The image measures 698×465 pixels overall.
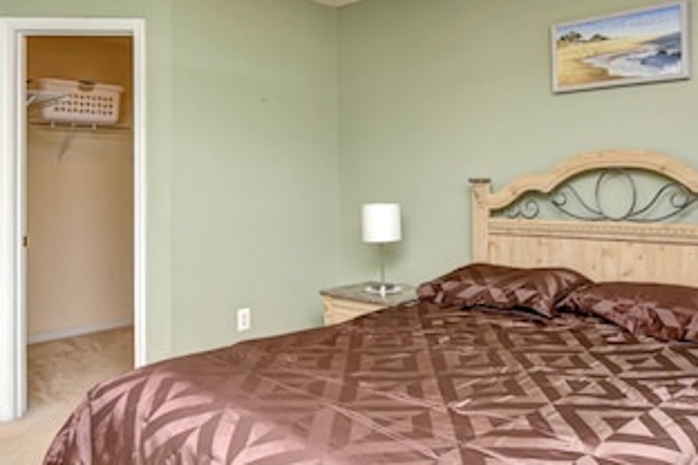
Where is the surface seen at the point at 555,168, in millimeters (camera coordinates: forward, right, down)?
(3440, 1064, -330)

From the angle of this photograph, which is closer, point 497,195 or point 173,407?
point 173,407

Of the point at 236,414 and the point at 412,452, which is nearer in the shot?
the point at 412,452

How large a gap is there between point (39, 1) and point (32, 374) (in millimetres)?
2507

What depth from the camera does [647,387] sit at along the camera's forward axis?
1990 mm

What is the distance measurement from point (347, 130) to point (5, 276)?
7.17 feet

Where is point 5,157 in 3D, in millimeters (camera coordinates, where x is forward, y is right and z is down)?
(3914, -1861, -429)

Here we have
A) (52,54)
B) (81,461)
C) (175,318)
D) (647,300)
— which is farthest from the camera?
(52,54)

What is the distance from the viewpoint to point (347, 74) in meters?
4.66

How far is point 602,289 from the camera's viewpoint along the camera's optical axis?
2.90 m

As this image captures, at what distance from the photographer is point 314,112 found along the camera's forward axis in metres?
4.63

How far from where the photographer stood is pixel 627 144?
321 centimetres

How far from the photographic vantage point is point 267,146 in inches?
172

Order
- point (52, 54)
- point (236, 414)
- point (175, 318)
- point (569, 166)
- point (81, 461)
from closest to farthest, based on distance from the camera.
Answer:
point (236, 414) < point (81, 461) < point (569, 166) < point (175, 318) < point (52, 54)

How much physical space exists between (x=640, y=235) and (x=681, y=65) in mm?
802

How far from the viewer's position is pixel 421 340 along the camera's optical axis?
263 centimetres

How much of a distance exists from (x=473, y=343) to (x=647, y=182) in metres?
1.30

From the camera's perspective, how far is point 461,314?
10.3 ft

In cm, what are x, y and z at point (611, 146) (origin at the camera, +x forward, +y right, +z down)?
(328, 130, -43)

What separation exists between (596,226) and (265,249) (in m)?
2.04

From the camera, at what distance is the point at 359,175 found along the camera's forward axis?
464 cm

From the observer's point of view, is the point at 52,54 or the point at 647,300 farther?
the point at 52,54

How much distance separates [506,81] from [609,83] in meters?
0.63
